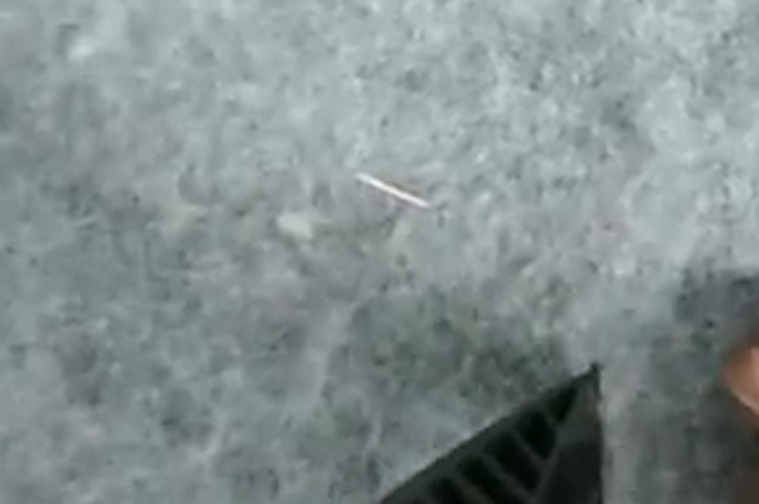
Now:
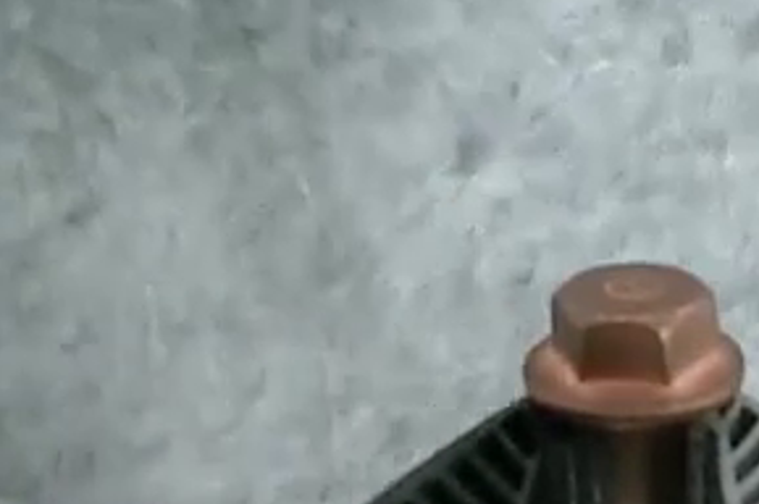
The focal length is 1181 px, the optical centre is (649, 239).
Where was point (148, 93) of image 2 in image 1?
out of view
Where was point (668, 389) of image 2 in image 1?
moved
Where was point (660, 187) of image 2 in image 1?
out of view
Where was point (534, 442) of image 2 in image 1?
on the gripper
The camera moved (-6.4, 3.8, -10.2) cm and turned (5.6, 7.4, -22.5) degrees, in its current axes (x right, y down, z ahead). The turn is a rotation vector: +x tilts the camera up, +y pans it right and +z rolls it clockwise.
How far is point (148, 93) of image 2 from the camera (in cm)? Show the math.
Same point in image 1: out of view, so can't triangulate
Depth ≈ 22.4 cm
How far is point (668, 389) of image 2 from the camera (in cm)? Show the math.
Same point in image 1: it moved, so can't triangulate
Depth ≈ 11.6 cm
